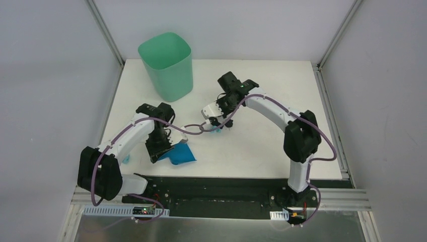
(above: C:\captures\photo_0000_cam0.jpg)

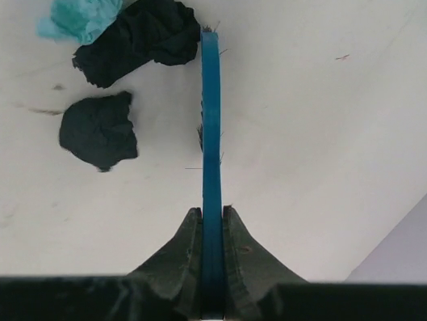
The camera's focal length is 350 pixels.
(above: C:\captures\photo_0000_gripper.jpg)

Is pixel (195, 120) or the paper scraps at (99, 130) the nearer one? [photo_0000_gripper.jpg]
the paper scraps at (99, 130)

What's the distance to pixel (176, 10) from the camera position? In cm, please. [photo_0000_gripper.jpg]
roughly 19.4 cm

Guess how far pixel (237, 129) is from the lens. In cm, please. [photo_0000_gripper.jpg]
roughly 27.1 cm

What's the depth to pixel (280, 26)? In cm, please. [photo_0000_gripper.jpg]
roughly 23.7 cm

